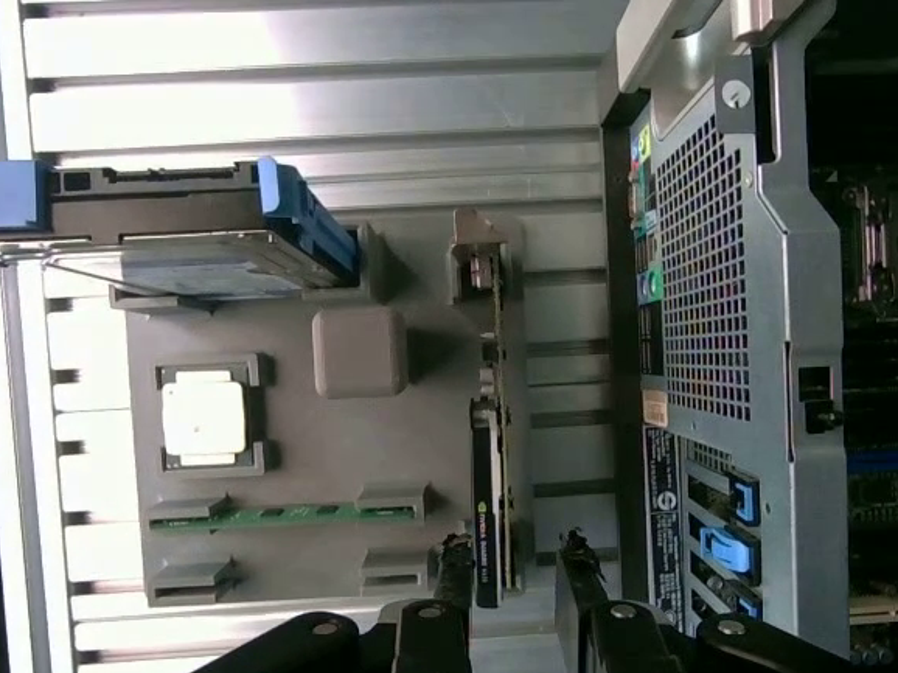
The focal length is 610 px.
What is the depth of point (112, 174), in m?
0.18
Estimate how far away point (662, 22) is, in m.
0.23
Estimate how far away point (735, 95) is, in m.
0.19
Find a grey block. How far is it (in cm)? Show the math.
Position in the image: (359, 342)
Opposite edges: (315, 354), (406, 350)
Span in pixels = sqrt((406 - 315)**2 + (354 - 350)**2) = 91 px
Physical span ~ 3.0 cm
Depth = focal length * physical span / span in pixels = 610 * 3.0 / 91 = 20.1 cm
